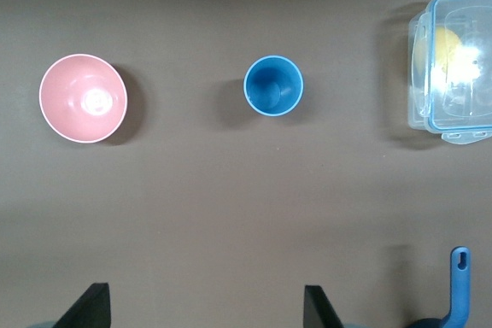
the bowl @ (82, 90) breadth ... 131 millimeters
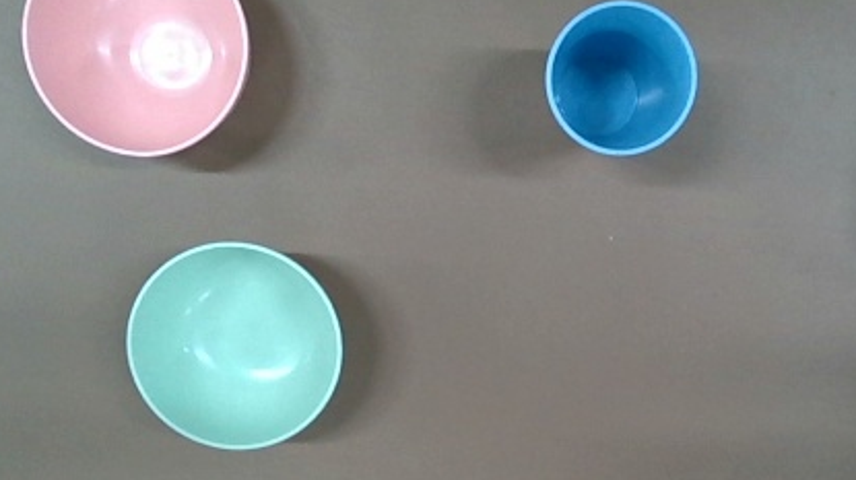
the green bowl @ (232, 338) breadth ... 137 millimeters
